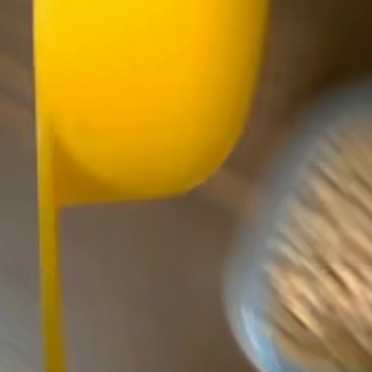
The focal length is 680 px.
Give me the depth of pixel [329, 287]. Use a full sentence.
Pixel [329, 287] sits 10.2 in from the camera.

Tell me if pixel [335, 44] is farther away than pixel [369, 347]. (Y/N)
Y.

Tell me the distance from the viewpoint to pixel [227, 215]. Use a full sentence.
The camera is separated from pixel [227, 215] by 12.1 in.

